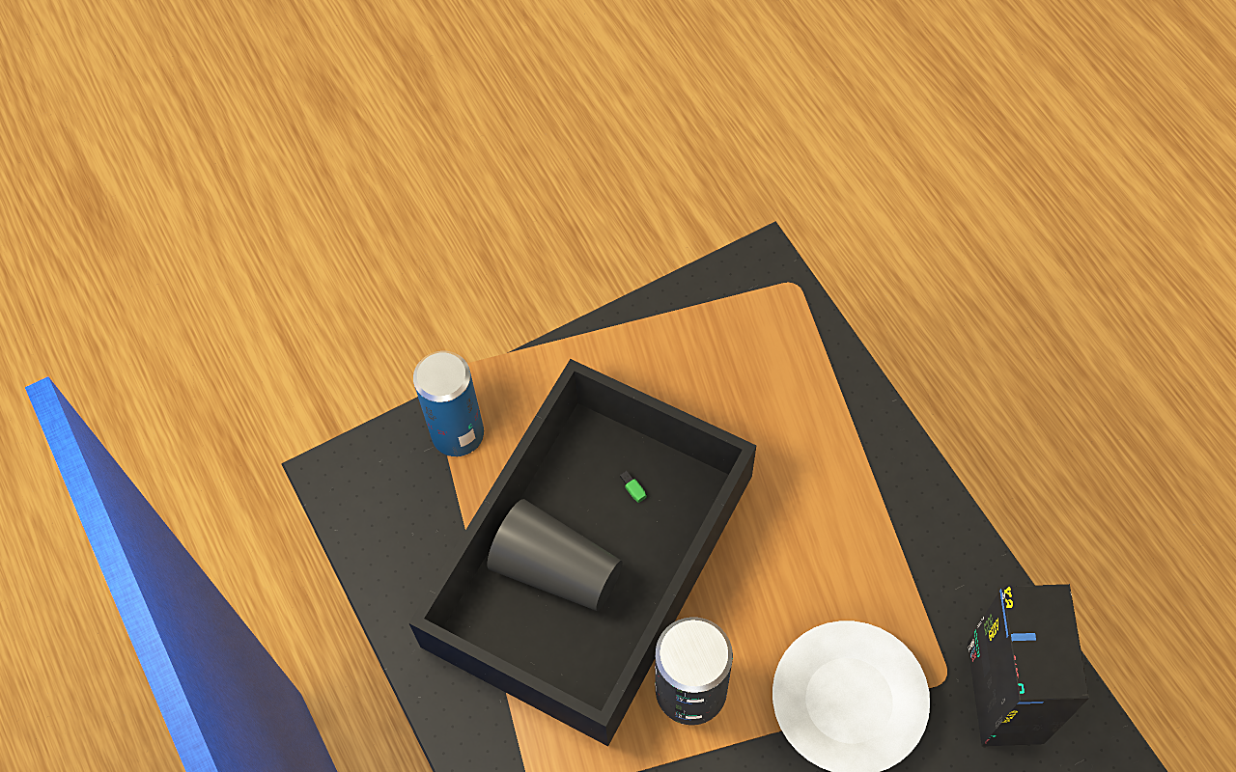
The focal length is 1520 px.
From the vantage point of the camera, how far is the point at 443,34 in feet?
8.57

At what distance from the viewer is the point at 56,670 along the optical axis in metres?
2.13

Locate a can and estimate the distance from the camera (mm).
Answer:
[692,670], 1285 mm

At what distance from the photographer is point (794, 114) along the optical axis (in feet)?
8.27

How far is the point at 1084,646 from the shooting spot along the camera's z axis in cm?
210.9

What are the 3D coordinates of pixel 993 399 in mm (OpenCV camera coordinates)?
(563, 21, 2279)

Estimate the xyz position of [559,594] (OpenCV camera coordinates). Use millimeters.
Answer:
(-54, 193, 1402)

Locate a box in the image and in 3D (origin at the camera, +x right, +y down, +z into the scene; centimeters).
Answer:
[1026,665], at (33.5, 22.9, 124.3)

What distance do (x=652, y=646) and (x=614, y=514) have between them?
0.16 m

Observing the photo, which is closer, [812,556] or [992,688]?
[992,688]

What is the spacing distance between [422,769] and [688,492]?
0.78 meters

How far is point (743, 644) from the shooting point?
141.9 cm

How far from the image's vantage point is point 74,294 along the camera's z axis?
239.6 centimetres

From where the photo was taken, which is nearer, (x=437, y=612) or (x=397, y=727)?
(x=437, y=612)

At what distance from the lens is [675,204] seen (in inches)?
96.33

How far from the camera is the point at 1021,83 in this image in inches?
99.92

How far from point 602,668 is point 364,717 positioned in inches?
30.68

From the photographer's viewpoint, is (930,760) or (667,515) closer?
(930,760)

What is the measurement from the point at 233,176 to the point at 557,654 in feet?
4.45
